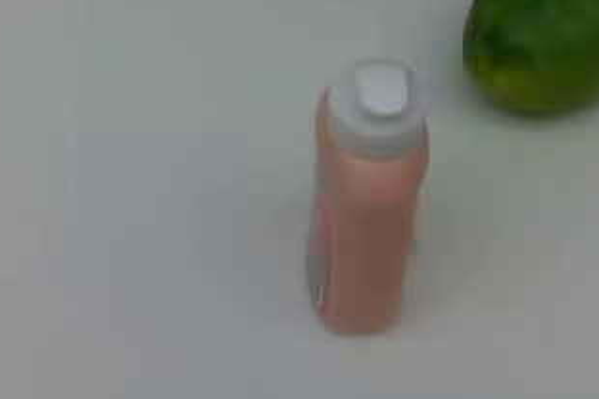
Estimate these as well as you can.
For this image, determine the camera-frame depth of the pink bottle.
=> 330 millimetres
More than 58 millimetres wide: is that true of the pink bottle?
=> no
